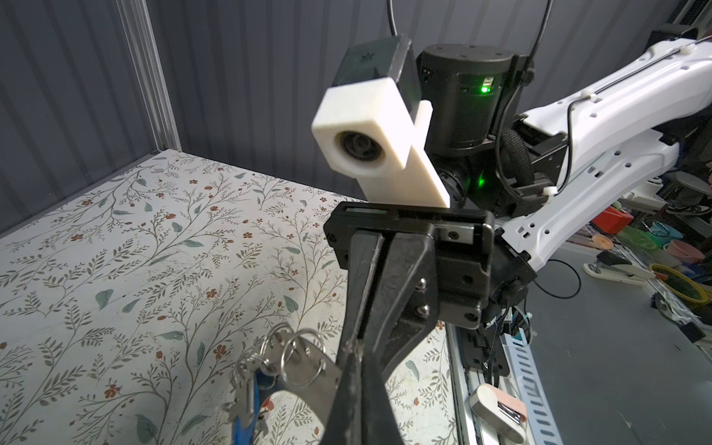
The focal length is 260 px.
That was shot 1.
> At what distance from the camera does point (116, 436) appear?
10.3 in
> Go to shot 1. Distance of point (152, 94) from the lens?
24.4 in
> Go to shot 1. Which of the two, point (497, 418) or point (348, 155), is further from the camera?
point (497, 418)
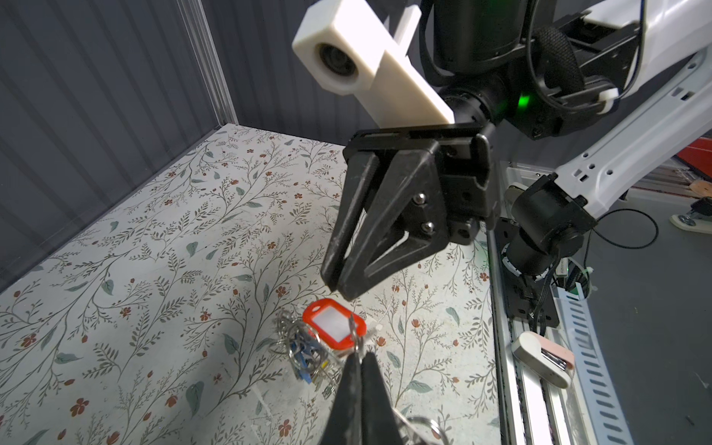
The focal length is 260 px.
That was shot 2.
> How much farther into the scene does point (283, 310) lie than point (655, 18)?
7.9 in
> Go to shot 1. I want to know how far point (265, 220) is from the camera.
21.1 in
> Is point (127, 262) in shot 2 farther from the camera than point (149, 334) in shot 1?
yes
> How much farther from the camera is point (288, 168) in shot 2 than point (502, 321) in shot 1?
8.8 in
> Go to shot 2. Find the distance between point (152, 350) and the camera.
13.3 in
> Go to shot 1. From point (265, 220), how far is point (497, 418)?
19.0 in
